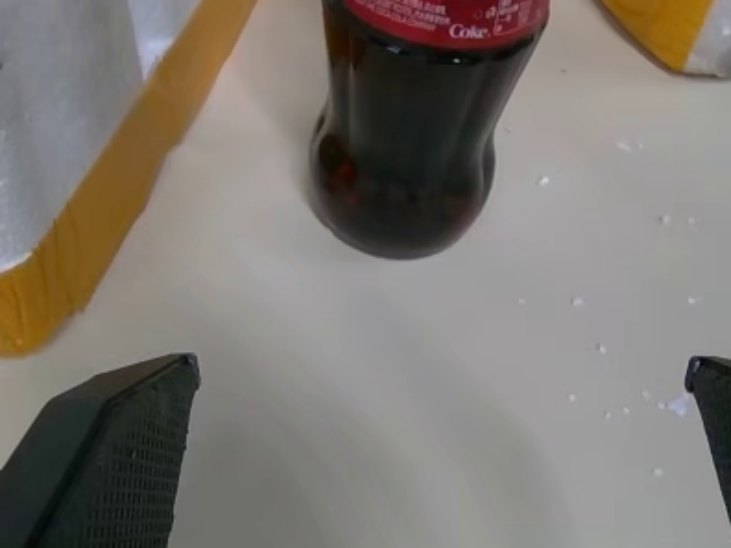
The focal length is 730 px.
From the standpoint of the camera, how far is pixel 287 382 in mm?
195

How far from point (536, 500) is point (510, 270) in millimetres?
74

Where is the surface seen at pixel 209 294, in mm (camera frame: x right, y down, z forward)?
(-45, 6, 210)

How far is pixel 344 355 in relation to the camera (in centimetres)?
20.2

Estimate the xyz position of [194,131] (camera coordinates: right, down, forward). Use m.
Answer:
(-0.057, -0.048, 0.249)

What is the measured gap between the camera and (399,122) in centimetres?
18.9

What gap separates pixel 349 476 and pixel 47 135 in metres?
0.108

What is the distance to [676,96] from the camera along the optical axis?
0.288 metres

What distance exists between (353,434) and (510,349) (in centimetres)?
5.3

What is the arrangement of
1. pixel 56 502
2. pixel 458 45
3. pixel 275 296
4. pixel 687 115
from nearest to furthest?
pixel 56 502 < pixel 458 45 < pixel 275 296 < pixel 687 115

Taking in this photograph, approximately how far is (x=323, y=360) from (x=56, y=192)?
80 mm

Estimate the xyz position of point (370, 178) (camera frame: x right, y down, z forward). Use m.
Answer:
(0.001, -0.027, 0.209)

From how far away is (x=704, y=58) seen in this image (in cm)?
28.7

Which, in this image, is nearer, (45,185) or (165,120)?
(45,185)

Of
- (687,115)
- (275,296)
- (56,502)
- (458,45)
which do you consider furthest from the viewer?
(687,115)

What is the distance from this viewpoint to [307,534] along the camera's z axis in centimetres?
17.0

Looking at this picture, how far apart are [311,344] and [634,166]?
137mm

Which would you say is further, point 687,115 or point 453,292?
point 687,115

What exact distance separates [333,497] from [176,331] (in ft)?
0.212

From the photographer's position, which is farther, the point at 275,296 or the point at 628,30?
the point at 628,30

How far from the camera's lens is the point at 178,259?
0.217 meters

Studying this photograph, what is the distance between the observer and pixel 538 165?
0.255 m

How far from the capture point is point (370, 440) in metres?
0.186
